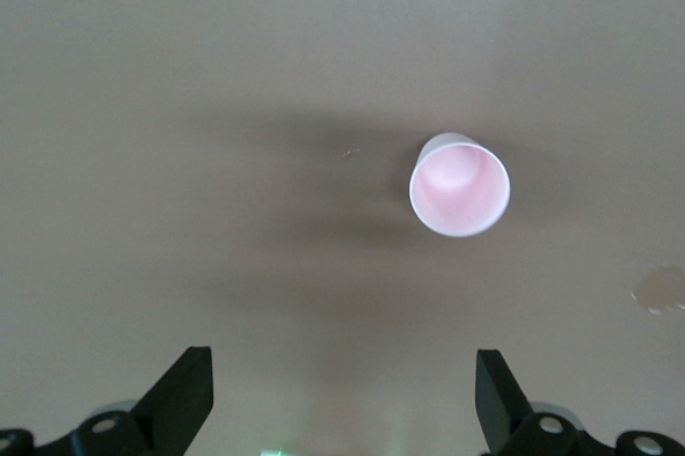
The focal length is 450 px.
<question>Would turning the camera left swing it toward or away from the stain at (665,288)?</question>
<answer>away from</answer>
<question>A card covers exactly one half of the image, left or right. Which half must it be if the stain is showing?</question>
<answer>left</answer>
